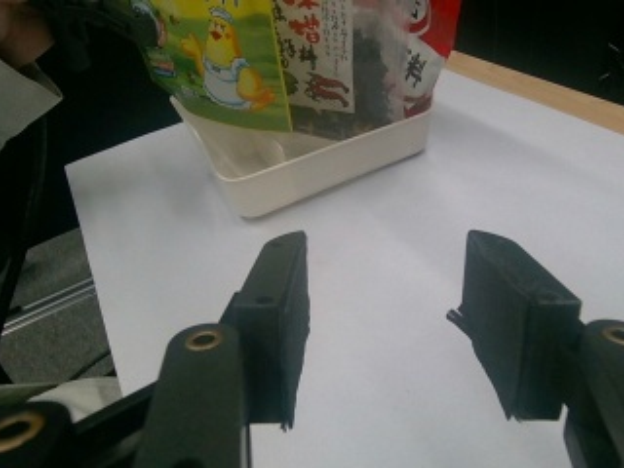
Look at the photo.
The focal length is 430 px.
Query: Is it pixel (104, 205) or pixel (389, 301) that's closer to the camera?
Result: pixel (389, 301)
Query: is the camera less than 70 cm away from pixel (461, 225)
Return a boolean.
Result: true
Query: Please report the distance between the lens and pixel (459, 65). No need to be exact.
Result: roughly 64 cm
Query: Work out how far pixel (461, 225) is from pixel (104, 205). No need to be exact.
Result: roughly 37 cm
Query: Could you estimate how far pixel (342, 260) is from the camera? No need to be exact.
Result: roughly 35 cm
